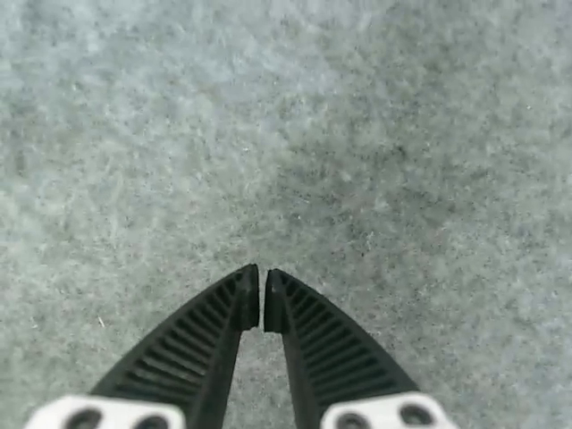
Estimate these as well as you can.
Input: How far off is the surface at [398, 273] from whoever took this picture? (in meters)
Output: 0.158 meters.
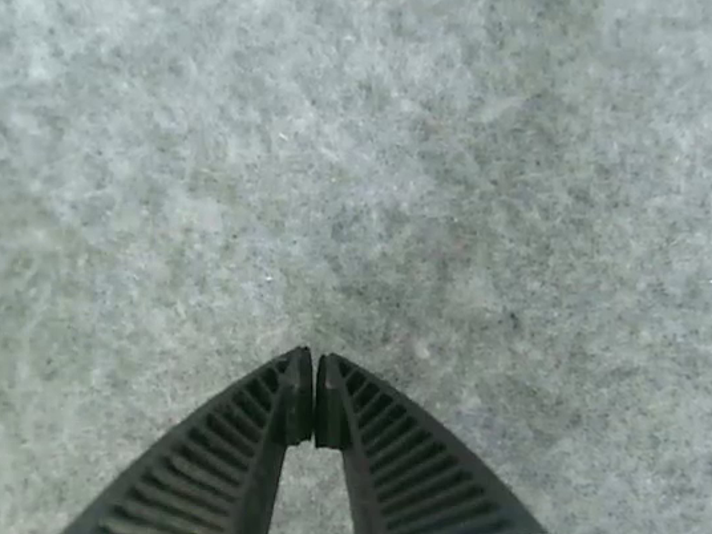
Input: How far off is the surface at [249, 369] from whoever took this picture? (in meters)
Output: 0.139 meters.
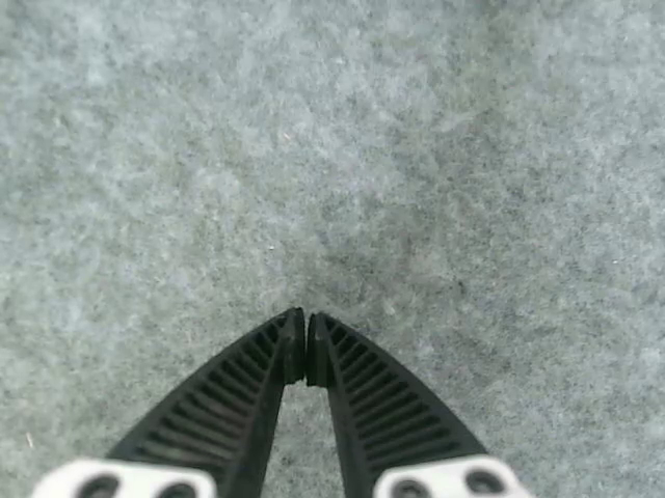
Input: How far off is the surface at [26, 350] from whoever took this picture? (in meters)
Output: 0.129 meters.
